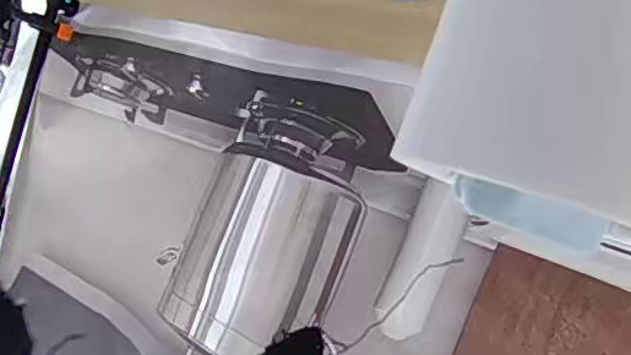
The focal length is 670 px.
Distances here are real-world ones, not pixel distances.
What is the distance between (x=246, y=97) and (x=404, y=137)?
2.110 feet

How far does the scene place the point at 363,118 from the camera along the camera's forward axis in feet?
2.30

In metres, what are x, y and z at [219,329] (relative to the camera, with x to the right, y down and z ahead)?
(-0.109, 0.178, 0.771)

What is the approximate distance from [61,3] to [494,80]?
1057 millimetres

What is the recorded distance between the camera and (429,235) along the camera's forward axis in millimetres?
624

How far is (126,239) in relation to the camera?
934mm

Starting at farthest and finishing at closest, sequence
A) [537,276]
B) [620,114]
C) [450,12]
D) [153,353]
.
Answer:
[153,353]
[537,276]
[450,12]
[620,114]

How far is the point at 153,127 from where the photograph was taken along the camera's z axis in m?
0.93

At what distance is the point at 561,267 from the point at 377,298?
178mm

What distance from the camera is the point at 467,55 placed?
182mm

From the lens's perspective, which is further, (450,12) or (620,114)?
(450,12)

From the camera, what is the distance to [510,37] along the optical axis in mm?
174

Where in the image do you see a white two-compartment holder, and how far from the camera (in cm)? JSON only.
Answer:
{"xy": [630, 15], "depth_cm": 15.9}

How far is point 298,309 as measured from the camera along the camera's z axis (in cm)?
70.9

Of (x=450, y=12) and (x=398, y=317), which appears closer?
(x=450, y=12)

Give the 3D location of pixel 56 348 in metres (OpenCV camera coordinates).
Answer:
(-0.377, 0.253, 0.993)

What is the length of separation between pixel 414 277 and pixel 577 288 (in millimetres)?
150

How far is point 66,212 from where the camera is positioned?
103.8 cm
